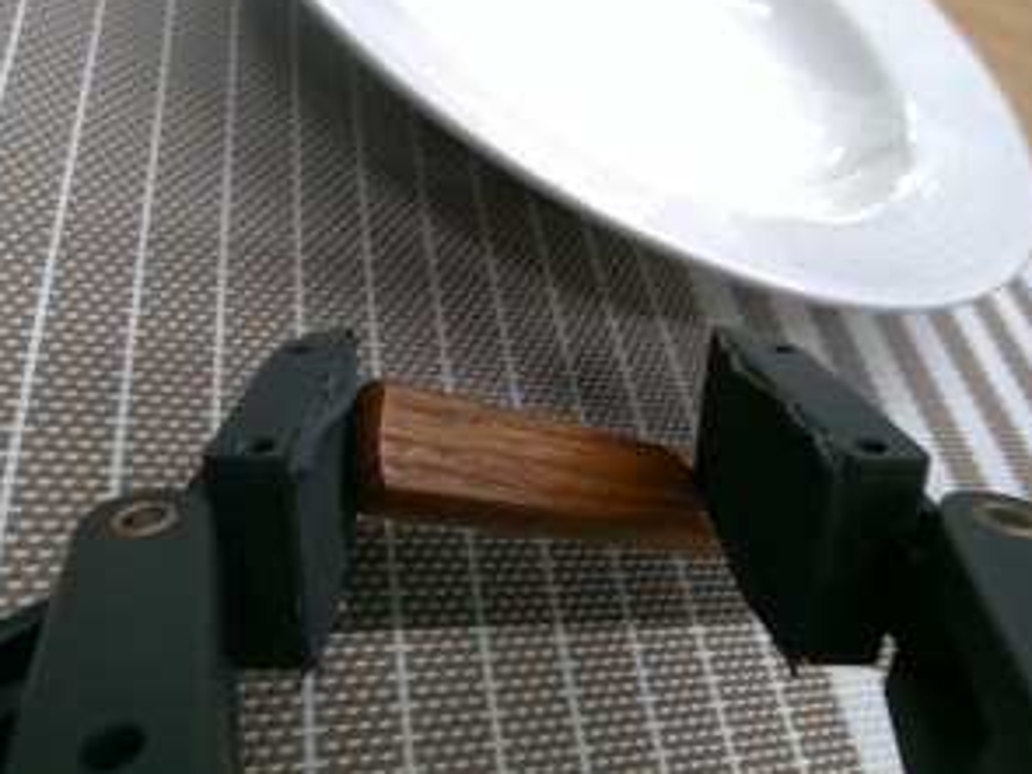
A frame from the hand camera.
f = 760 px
in this photo, which way does the plate seen at (767, 120) have to slide to end up at the wooden handle: right or left?
left
If the fingers spread to 30 millimeters, is the wooden handle too wide for them? Write 1 for yes and 0 for no.
0
Does sliding the wooden handle across to the plate seen at (767, 120) bring it closer to the camera or take it farther from the camera?
farther
